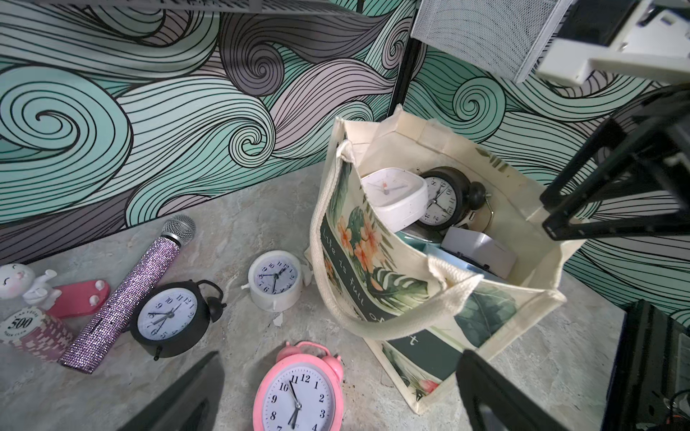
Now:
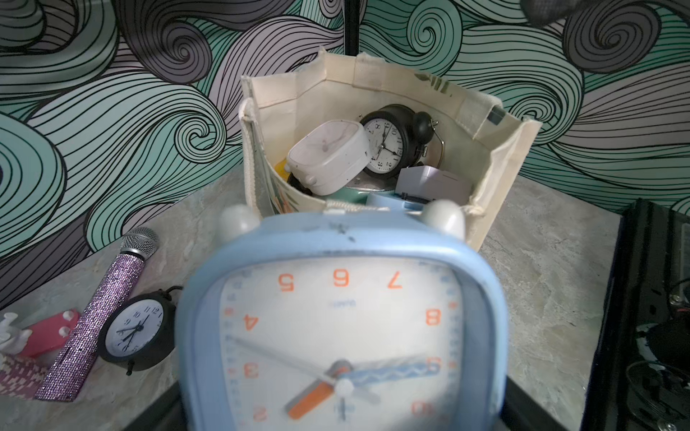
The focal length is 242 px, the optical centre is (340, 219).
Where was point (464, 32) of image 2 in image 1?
[505, 113]
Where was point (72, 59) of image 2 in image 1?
[172, 55]
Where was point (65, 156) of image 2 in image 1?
[135, 135]
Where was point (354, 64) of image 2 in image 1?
[424, 126]
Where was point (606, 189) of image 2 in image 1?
[612, 282]
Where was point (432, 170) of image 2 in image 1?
[486, 238]
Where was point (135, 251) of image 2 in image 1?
[175, 237]
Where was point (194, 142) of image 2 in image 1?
[245, 147]
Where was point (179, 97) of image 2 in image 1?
[246, 106]
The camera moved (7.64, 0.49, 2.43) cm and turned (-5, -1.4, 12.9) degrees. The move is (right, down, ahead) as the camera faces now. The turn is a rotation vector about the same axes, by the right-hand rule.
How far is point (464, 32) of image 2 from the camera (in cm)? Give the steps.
In image 1: (505, 113)
Lens distortion: small, but non-square pixels can throw off triangulation
Estimated depth ≈ 51.7 cm
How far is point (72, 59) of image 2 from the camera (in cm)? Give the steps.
In image 1: (172, 55)
Lens distortion: small, but non-square pixels can throw off triangulation
Estimated depth ≈ 34.7 cm
